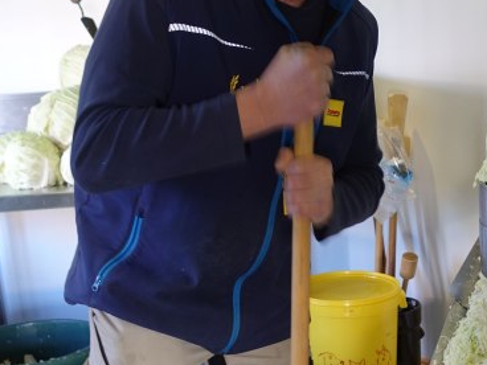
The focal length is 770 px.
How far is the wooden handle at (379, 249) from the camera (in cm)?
342.8
